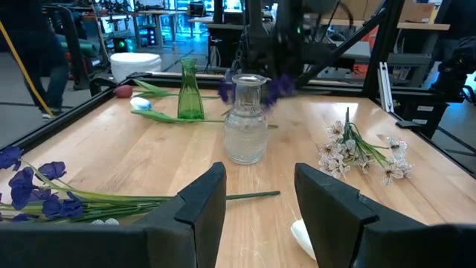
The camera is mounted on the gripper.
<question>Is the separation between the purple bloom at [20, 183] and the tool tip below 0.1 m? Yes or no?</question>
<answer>no</answer>
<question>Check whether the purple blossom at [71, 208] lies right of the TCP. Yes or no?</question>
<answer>no</answer>
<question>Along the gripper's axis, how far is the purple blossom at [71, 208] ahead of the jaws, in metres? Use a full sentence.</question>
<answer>The forward distance from the fingertips along the gripper's axis to the purple blossom at [71, 208] is 0.104 m.</answer>
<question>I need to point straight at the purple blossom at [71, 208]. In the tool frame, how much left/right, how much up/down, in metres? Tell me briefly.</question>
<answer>It's 0.180 m to the left and 0.094 m down.</answer>
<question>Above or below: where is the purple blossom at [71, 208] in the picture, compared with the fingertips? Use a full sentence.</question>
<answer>The purple blossom at [71, 208] appears below the fingertips in the picture.</answer>
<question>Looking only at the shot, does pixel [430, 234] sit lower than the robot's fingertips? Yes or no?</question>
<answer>Yes.</answer>
